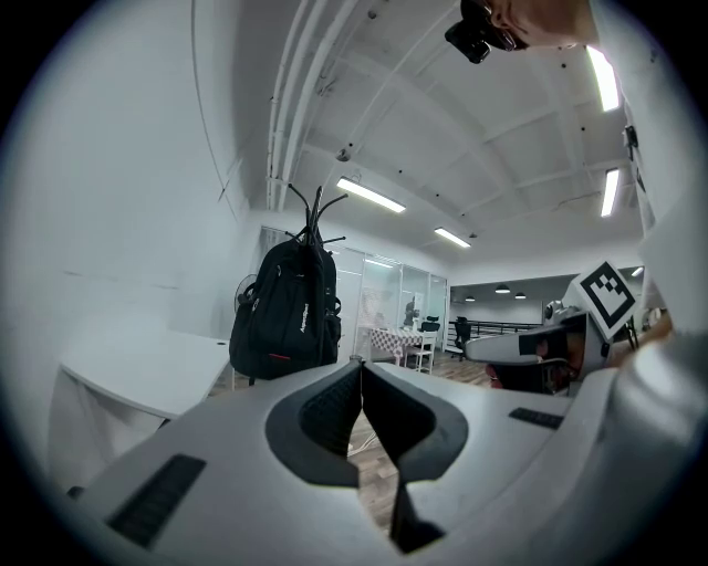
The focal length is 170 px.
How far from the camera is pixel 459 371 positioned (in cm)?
300.1

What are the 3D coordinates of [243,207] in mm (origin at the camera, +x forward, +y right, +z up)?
(2262, -1813, 1202)

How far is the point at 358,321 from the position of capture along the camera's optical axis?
3592 millimetres

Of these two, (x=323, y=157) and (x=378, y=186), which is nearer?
(x=323, y=157)

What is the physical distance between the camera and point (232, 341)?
1.446 ft

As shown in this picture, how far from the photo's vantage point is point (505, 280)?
3.48 metres

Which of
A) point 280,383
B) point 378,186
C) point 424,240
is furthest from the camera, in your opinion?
point 424,240

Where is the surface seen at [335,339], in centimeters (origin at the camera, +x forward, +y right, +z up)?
(56.8, -7.3, -20.7)

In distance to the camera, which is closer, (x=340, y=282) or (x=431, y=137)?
(x=431, y=137)

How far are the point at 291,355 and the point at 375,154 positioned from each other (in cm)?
328.1

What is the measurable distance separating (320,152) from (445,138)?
201.2cm

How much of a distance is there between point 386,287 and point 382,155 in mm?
2833

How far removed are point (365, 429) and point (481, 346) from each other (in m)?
1.81

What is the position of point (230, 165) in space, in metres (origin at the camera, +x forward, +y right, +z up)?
(1.356, -1.387, 1.288)

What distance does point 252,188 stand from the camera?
241.2 centimetres

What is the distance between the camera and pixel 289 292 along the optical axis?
0.56 meters

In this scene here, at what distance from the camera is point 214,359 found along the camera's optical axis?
66.1cm

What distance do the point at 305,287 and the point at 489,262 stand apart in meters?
5.10

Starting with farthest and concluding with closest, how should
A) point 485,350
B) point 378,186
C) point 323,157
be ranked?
point 378,186 > point 323,157 > point 485,350

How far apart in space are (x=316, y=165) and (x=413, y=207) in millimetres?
2284

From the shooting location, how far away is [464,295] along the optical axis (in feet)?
16.73

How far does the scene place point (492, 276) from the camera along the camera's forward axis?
12.438 ft

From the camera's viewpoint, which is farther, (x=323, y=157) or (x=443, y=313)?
(x=443, y=313)
